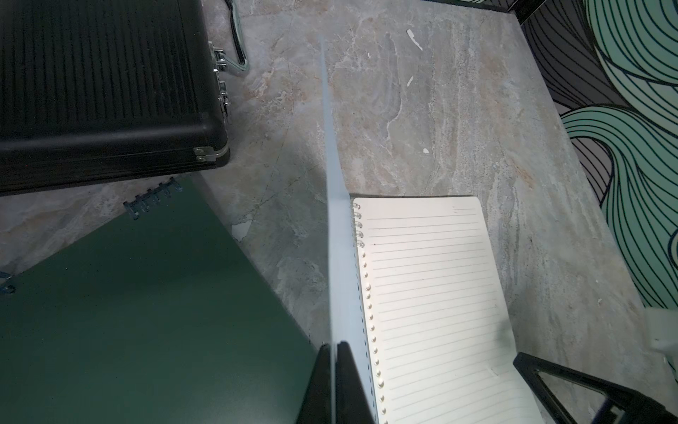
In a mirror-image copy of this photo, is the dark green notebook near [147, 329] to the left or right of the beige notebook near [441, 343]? right
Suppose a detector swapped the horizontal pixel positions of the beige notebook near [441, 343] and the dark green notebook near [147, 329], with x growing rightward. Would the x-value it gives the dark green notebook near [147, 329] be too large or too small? too large
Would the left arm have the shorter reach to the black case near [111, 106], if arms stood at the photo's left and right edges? yes
